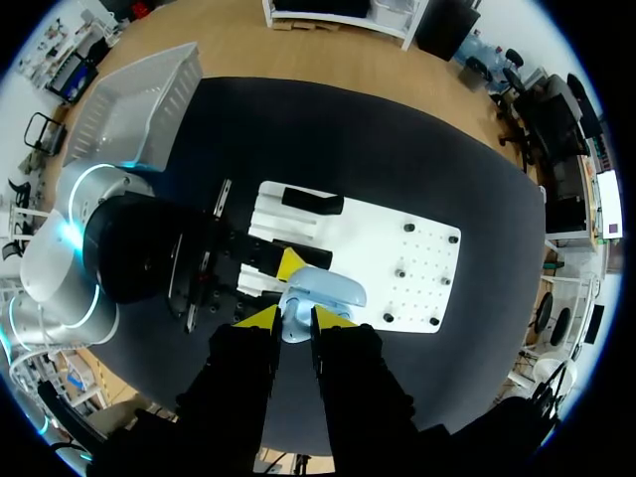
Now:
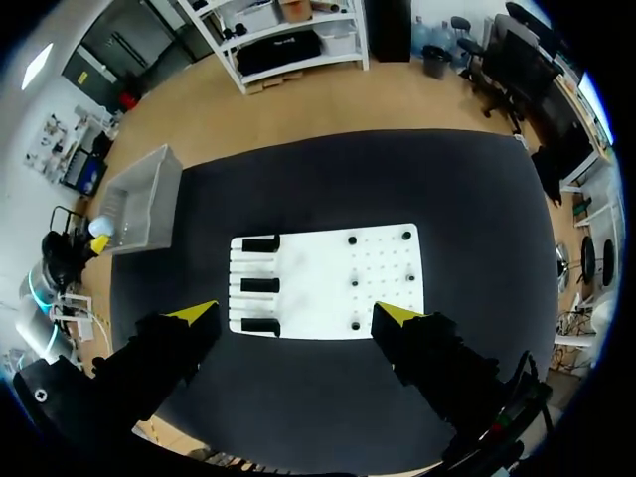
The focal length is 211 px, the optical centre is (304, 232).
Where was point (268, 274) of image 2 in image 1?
[305, 239]
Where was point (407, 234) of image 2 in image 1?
[455, 238]
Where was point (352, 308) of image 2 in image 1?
[389, 298]
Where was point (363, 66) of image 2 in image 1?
[402, 45]
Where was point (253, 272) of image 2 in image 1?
[285, 232]
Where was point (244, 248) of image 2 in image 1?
[285, 200]
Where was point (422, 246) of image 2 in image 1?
[460, 255]
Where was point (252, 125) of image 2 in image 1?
[269, 60]
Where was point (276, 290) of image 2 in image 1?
[327, 264]
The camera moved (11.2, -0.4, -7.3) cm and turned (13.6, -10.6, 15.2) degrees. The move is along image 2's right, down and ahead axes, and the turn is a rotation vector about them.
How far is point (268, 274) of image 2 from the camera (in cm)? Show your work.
Same point in image 1: (305, 239)
Lens distortion: small
Corrected for the turn = (305, 239) rotated by (-13.6, 10.6, -15.2) degrees = (354, 285)
Parallax in x = 354 - 268 = 86 px
Pixels from centre = 354 - 304 = 50 px
Depth = (focal length × move right - pixels from centre × move ahead) / parallax = (211 × 11.2 - 50 × (-7.3)) / 86 = (2363.2 - (-365)) / 86 = 2728.2 / 86 = 31.7 cm
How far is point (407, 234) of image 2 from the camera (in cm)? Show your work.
Same point in image 1: (455, 238)
Lens distortion: too large to triangulate
Estimated depth ≈ 27.2 cm
